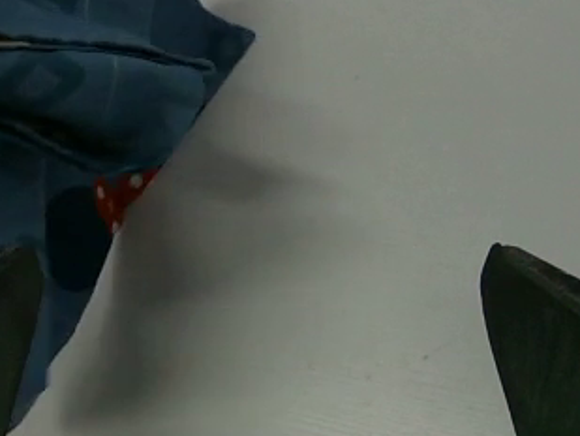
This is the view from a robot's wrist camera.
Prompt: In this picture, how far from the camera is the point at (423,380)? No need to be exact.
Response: 44 cm.

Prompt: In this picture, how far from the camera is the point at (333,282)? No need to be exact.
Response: 48 cm.

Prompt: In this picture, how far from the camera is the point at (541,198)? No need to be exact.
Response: 46 cm.

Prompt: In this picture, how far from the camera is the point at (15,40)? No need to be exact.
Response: 33 cm.

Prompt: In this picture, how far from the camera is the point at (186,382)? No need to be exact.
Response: 48 cm.

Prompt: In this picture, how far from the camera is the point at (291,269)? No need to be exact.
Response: 49 cm.

